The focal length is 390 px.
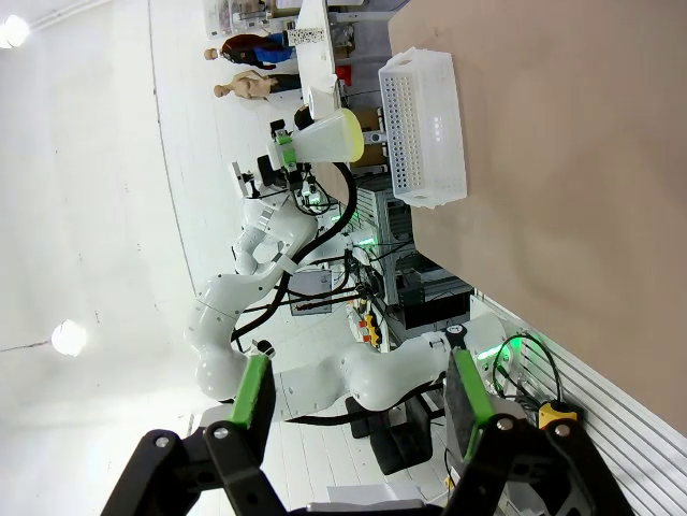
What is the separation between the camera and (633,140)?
0.986 feet

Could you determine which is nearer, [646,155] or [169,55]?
[646,155]

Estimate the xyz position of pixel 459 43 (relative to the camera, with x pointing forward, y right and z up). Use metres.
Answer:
(0.569, 0.195, 0.374)

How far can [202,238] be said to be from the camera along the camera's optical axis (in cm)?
410.3

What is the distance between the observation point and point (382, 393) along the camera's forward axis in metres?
0.740

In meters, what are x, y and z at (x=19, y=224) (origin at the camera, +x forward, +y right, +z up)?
(3.400, -3.831, 0.457)

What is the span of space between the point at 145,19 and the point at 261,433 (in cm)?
470.0

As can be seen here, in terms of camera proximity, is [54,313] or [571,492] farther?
[54,313]

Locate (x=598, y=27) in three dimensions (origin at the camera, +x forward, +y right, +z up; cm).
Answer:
(29.4, 26.9, 25.0)

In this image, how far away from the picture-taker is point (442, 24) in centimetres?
60.0

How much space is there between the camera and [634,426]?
47.4 centimetres

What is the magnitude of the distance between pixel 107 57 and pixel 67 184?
1478mm

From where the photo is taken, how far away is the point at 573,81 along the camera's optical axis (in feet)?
1.180

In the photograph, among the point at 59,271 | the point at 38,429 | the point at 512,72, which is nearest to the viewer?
the point at 512,72

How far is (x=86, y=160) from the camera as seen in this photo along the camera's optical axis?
11.461 ft

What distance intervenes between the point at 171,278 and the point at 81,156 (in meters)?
1.762

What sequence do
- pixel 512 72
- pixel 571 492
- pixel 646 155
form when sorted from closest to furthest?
pixel 571 492
pixel 646 155
pixel 512 72

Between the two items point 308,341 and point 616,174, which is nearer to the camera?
point 616,174

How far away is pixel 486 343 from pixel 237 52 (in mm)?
3582

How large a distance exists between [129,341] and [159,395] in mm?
898

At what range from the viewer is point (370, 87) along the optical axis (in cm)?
352.9

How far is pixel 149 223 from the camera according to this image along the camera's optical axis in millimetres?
3881

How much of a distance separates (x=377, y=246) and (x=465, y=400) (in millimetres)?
1774
